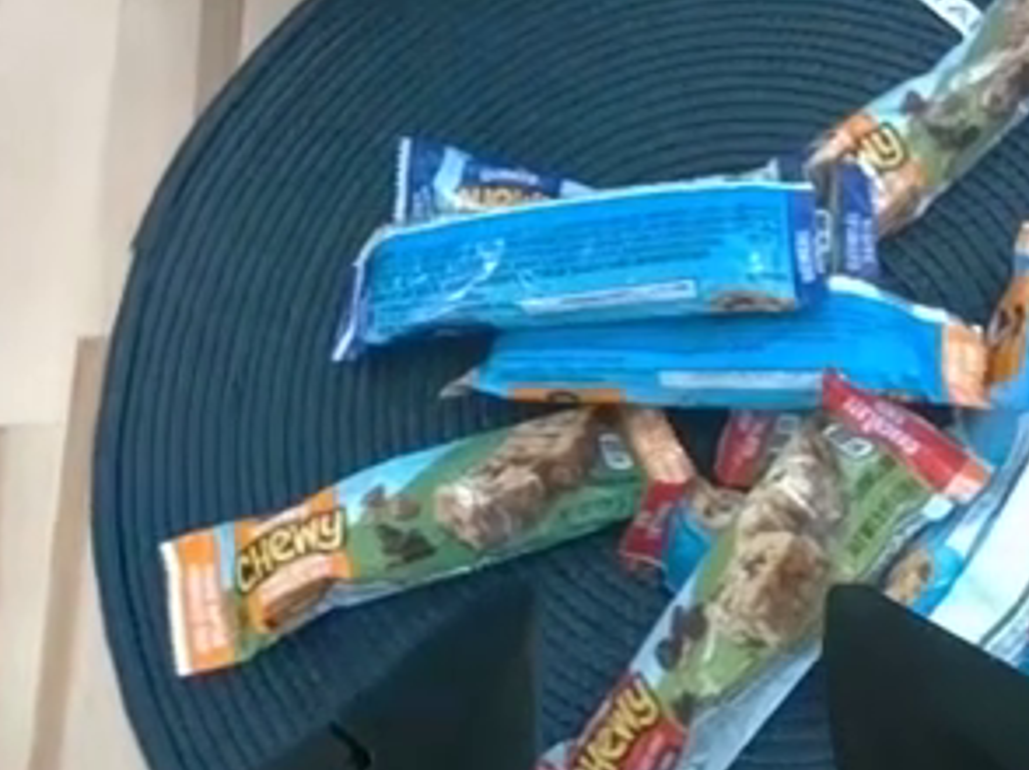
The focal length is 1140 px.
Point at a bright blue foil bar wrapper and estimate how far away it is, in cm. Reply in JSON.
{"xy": [666, 250], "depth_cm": 27.5}
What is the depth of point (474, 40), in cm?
35.5
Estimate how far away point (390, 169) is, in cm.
34.4
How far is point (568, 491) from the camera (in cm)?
28.6
